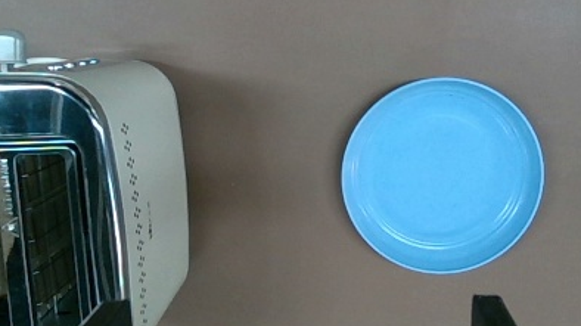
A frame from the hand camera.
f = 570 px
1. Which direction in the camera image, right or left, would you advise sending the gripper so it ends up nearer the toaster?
left
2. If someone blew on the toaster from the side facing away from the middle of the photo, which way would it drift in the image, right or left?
right
